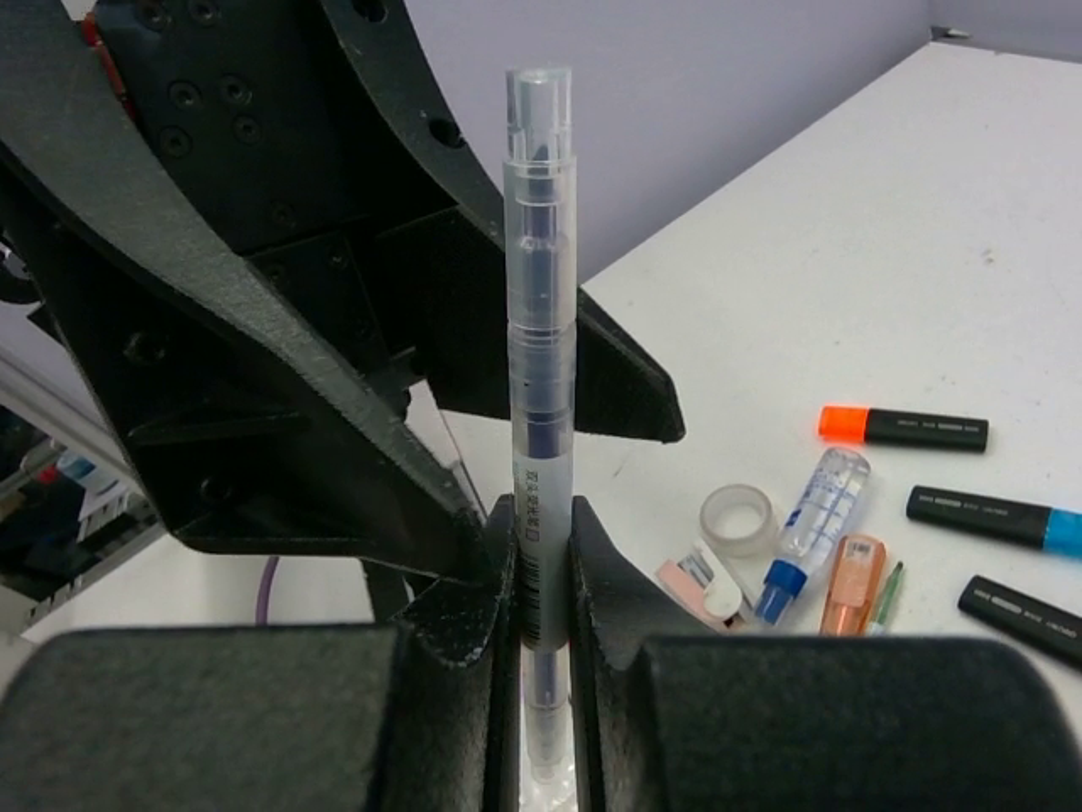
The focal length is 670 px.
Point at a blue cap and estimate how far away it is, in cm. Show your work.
Pixel: (786, 579)
Opposite edges: (762, 618), (793, 565)
Size in pixels = √((793 − 762)² + (618 − 565)²) = 61 px
Physical size ≈ 3.8 cm
Depth = focal length × physical size ÷ size in pixels = 670 × 3.8 ÷ 61 = 41.7 cm
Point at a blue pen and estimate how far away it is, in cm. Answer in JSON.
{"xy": [1027, 525], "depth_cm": 37.6}
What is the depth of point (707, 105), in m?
0.743
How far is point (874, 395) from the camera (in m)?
0.493
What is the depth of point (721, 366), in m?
0.580
